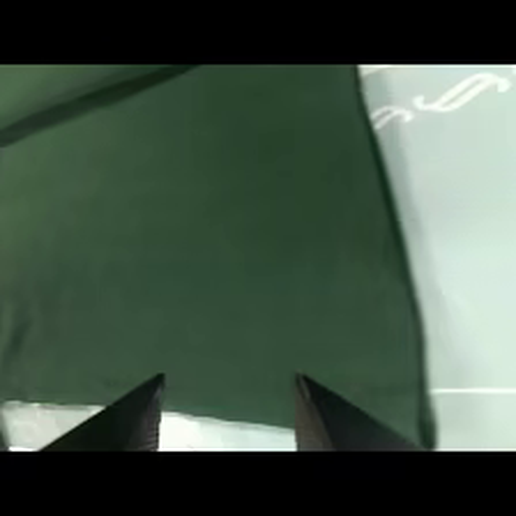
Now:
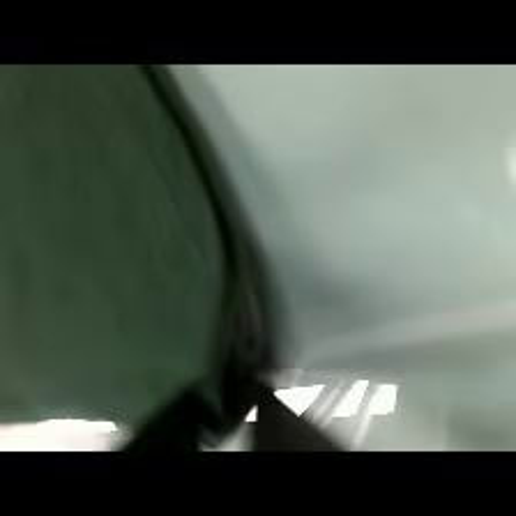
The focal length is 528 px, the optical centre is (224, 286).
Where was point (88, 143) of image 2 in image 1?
[310, 207]
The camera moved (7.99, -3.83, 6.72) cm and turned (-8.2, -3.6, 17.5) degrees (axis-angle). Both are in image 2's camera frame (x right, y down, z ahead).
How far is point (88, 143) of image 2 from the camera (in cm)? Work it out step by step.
Match in image 1: (310, 207)
Lens distortion: small
Corrected for the turn = (310, 207) rotated by (8.2, 3.6, -17.5) degrees = (307, 98)
Shift in x = 307 - 88 = 219 px
Pixels from centre = 307 - 224 = 83 px
Depth = (focal length × move right - pixels from centre × move ahead) / shift = (528 × 7.99 - 83 × 6.72) / 219 = (4218.72 - 557.76) / 219 = 3660.96 / 219 = 16.7 cm
